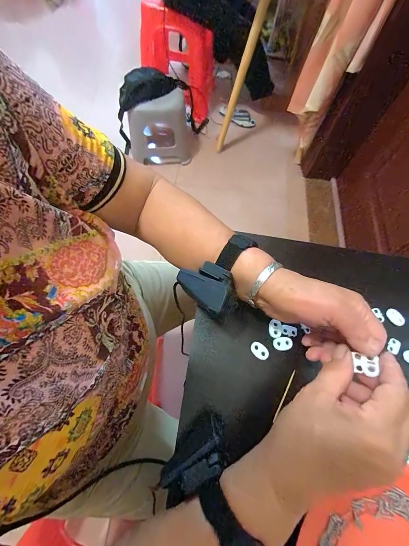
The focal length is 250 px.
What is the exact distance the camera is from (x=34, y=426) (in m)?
0.186

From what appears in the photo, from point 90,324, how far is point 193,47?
1485 mm

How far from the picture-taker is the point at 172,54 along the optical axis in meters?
1.527

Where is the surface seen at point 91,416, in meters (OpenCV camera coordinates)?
(-0.106, 0.135, 0.239)

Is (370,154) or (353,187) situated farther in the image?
(353,187)

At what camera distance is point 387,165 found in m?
1.215

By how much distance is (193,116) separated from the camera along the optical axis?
1484 millimetres

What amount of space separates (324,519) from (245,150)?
5.425ft

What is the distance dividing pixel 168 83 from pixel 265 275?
4.069 ft

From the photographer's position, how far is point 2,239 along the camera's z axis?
189mm

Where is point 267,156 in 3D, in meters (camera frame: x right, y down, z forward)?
(0.379, -0.703, 1.537)

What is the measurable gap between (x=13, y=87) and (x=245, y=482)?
34.6cm

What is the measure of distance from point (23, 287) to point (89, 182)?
12.2 cm

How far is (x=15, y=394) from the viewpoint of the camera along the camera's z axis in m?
0.174

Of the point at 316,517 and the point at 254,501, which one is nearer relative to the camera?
the point at 254,501

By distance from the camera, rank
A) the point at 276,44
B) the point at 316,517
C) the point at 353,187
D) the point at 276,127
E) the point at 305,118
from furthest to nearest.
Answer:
the point at 276,44 > the point at 276,127 > the point at 353,187 > the point at 305,118 > the point at 316,517

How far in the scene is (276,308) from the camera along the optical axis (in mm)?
255

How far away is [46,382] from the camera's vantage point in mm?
198

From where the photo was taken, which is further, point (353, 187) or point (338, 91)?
point (353, 187)

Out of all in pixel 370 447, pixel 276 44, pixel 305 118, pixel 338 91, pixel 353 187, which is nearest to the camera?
pixel 370 447

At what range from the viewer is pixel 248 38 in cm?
114.2

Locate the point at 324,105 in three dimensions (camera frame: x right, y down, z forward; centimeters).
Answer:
(54.9, -76.3, 116.1)

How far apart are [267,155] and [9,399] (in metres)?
1.660
